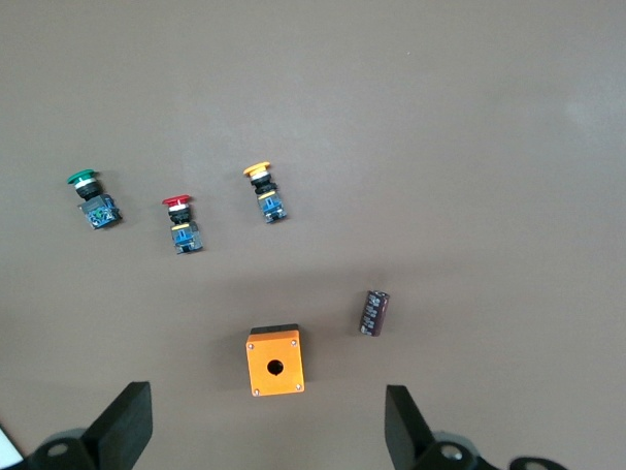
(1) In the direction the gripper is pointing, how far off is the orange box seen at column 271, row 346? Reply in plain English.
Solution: It's 36.4 cm.
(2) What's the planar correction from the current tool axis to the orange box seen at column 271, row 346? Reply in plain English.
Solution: The gripper should go 2.2 cm to the left and 11.4 cm down.
